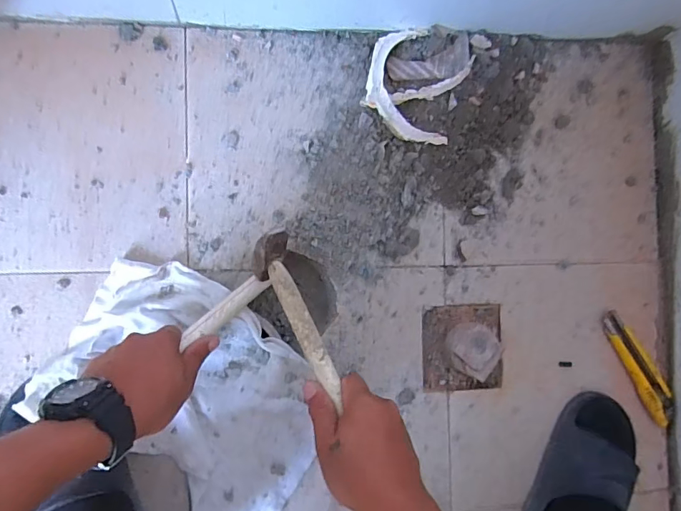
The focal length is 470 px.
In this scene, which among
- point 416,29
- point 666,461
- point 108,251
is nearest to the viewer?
point 108,251

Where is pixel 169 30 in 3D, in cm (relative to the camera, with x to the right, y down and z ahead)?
(-19.3, -25.3, 52.6)

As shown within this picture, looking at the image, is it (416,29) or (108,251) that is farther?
(416,29)

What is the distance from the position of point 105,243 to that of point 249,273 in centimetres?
15.6

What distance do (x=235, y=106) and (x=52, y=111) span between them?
0.191 meters

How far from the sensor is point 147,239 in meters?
0.512

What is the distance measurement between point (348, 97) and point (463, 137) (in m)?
0.147

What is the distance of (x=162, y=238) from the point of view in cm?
51.4

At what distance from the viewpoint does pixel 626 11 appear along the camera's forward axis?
643 mm

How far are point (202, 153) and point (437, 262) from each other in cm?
30.4

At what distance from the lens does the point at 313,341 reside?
1.479 feet

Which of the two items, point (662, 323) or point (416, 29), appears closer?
point (416, 29)

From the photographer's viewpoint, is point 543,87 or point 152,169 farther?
point 543,87

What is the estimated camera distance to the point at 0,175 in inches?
19.25

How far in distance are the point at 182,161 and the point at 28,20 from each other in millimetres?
214

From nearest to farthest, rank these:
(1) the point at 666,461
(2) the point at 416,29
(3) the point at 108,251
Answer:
(3) the point at 108,251 < (2) the point at 416,29 < (1) the point at 666,461

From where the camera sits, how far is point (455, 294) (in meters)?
0.576

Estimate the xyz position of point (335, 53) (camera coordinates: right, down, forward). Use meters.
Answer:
(-0.006, -0.241, 0.559)

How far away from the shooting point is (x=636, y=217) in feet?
2.122

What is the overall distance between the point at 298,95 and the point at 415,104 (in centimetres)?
14.1

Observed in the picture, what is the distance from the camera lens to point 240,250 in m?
0.529

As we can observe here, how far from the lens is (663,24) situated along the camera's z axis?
0.618m

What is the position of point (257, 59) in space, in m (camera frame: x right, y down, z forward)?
(-0.096, -0.226, 0.540)
